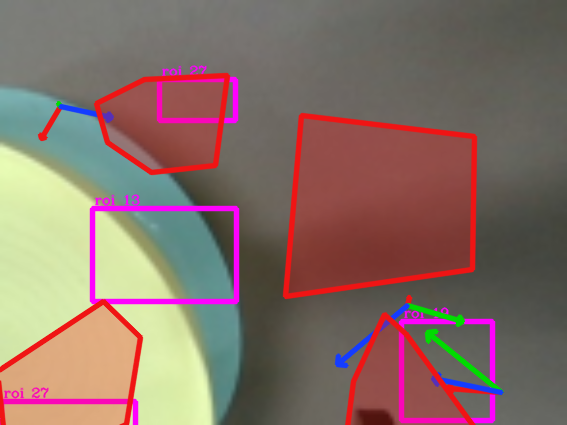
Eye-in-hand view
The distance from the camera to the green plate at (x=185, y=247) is 0.24 meters.
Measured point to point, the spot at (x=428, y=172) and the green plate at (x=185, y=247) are 0.08 meters apart.
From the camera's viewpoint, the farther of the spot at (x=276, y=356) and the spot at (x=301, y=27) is the spot at (x=276, y=356).
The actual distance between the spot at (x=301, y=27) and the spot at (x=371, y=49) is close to 0.02 meters.
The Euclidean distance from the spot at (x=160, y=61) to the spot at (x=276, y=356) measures 0.12 meters.
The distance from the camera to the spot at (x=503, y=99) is 0.21 meters.
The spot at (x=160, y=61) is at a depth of 0.23 meters.
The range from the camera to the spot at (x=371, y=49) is 0.21 meters.
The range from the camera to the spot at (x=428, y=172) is 0.22 meters.
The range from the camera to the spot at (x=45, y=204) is 0.23 meters.
